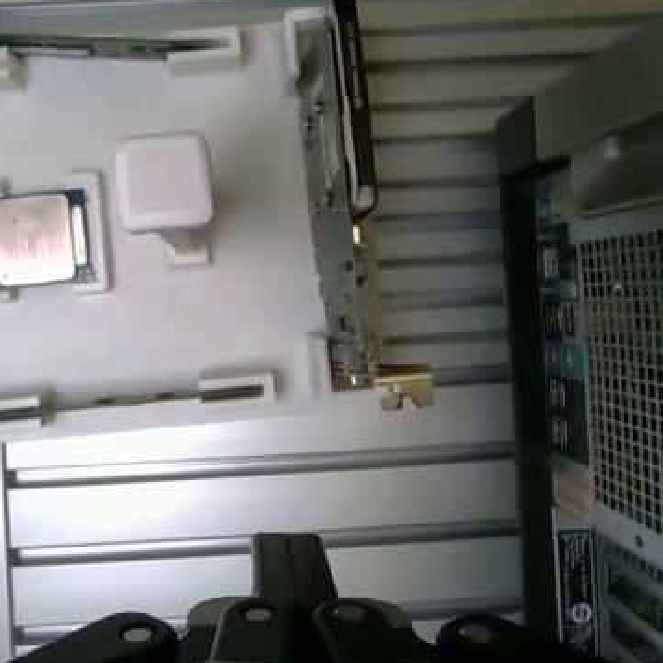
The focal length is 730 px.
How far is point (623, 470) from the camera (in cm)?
28.6
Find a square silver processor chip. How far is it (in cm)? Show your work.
Position in the image: (32, 235)
Edges: (29, 197), (38, 283)
Size in pixels = √((38 − 29)² + (283 − 197)²) = 86 px
True size ≈ 4.1 cm
Distance from the camera = focal length × true size / size in pixels = 730 × 4.1 / 86 = 34.8 cm
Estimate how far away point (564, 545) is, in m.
0.350
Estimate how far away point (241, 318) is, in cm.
35.9
